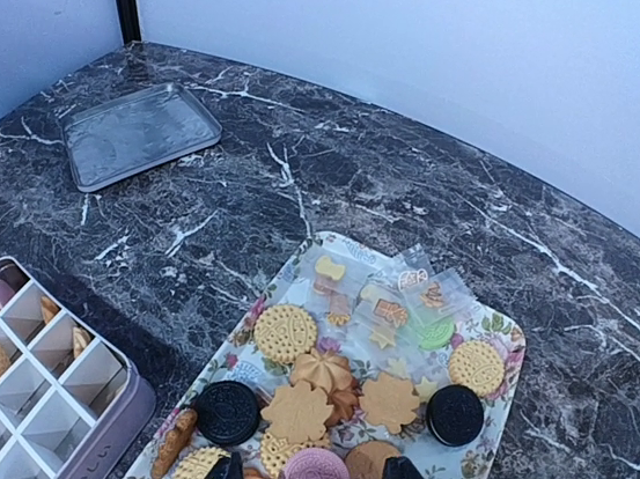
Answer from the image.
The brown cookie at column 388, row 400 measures 3.8 centimetres across.
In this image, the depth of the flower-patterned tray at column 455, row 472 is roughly 24.6 centimetres.
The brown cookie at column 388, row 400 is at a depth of 26.3 centimetres.
